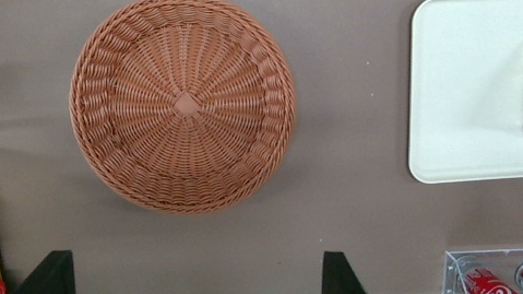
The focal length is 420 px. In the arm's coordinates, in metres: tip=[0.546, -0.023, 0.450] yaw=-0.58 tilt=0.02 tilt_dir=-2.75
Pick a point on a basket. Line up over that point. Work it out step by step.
Basket: at (182, 101)
Where the gripper would land: (225, 104)
Gap right in the picture ~ -0.059 m
Gap up in the picture ~ 0.006 m
Picture right, in the arm's axes = (cos(yaw), sin(yaw)) = (cos(-0.58), sin(-0.58)) = (0.836, -0.548)
Picture up, in the arm's axes = (-sin(yaw), cos(yaw)) = (0.548, 0.836)
Move = gap right * picture right + gap up * picture up = -0.059 * (0.836, -0.548) + 0.006 * (0.548, 0.836) = (-0.046, 0.037) m
Goal = tip + move = (0.546, -0.023) + (-0.046, 0.037) = (0.500, 0.014) m
Distance to move = sqrt((-0.046)**2 + 0.037**2) = 0.059 m
Lined up before moving (within 0.02 m)? 0.059 >= 0.02, so no
